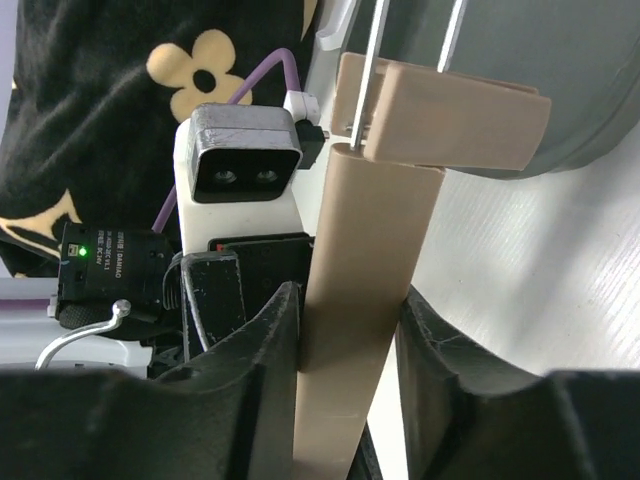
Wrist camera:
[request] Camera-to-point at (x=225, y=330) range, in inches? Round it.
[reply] 7 inches
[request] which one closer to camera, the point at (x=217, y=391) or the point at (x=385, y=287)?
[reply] The point at (x=217, y=391)
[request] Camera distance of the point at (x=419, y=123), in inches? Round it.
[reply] 4 inches
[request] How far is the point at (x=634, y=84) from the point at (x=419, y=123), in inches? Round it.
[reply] 6 inches
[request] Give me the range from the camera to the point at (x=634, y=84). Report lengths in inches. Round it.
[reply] 7 inches
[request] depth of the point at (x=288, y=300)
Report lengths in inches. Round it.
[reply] 5 inches
